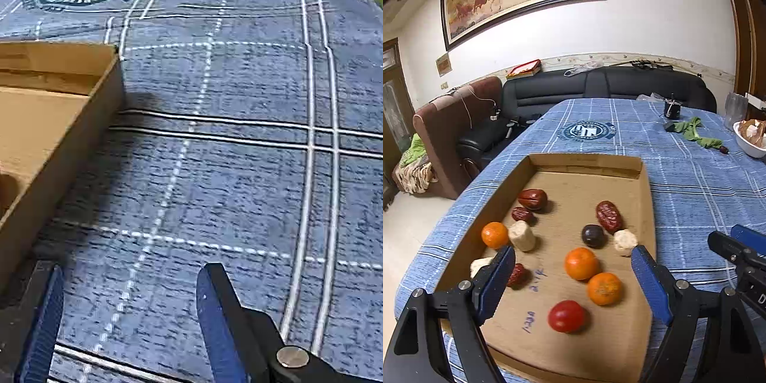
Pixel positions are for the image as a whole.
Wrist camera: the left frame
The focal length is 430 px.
1. Camera distance of the spot at (177, 311)?
7.1 inches.
2. Calculate the distance from the shallow cardboard tray @ (90, 113) to the spot at (85, 192).
1.7 inches.
3. Estimate depth: the shallow cardboard tray @ (90, 113).
8.9 inches.
4. Next, the distance between the spot at (283, 189) and the spot at (269, 150).
1.1 inches.
5. Give me the depth of the spot at (85, 192).
9.1 inches.
